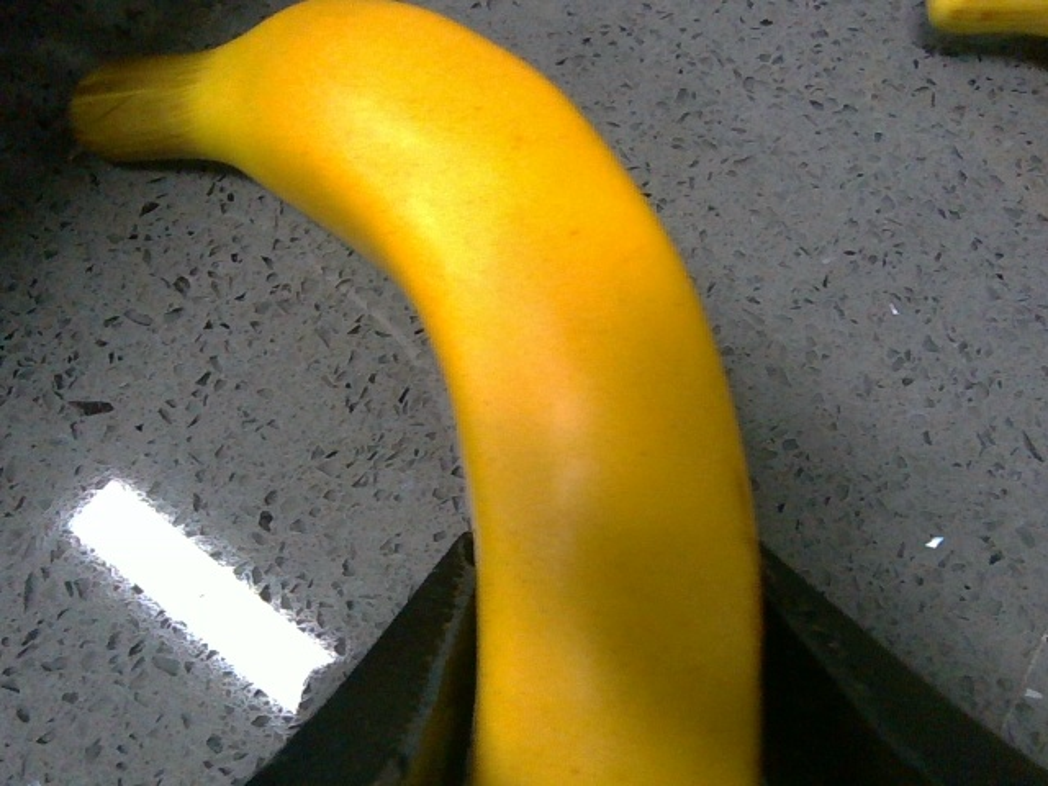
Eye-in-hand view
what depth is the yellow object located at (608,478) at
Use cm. roughly 6.7 cm
